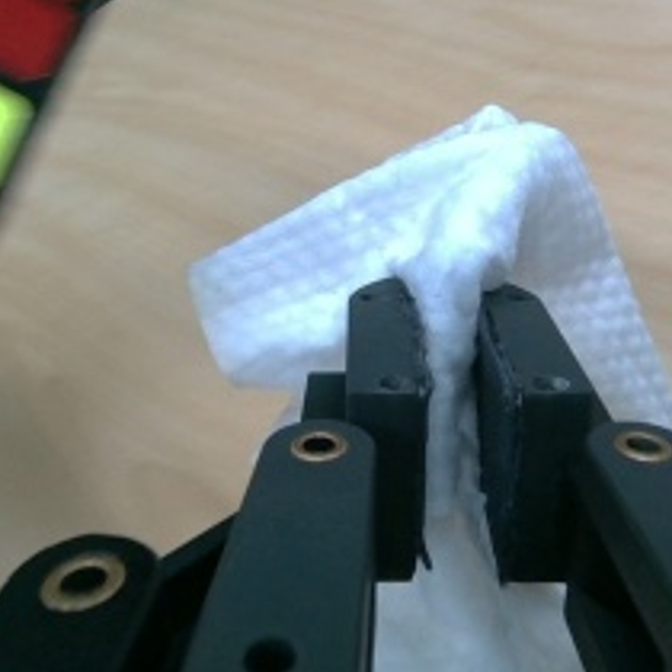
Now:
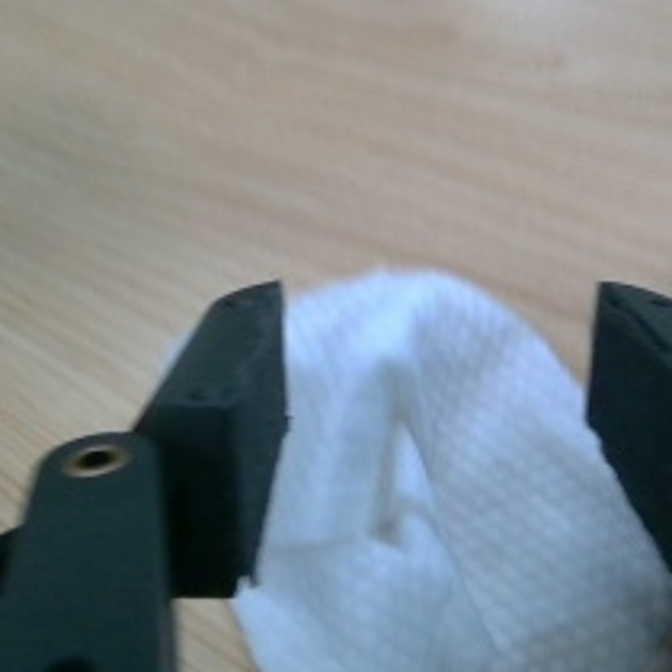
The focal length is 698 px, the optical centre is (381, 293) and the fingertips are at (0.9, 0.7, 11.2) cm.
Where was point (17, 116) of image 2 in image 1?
[287, 160]
